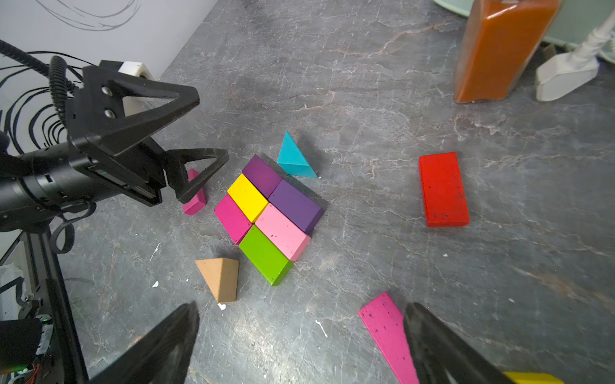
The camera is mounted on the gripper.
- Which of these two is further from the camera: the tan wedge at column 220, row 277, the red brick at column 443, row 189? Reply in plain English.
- The tan wedge, I'd say.
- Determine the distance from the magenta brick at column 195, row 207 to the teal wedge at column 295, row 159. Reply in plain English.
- They're about 162 millimeters apart.
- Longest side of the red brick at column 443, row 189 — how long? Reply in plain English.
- Somewhere around 62 millimeters.
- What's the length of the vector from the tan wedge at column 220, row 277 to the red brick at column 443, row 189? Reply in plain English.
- Somewhere around 226 millimeters.
